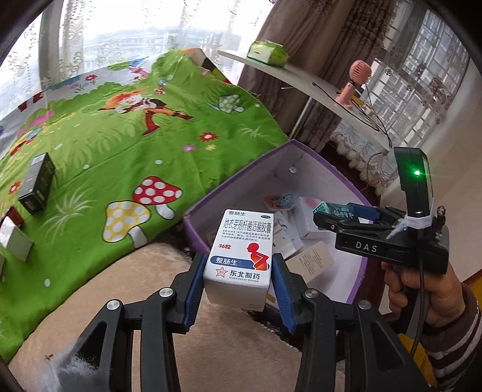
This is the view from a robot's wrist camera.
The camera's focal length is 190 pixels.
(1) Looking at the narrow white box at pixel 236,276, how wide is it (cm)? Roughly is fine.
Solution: 4
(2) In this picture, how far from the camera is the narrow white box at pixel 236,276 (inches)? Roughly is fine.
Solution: 4
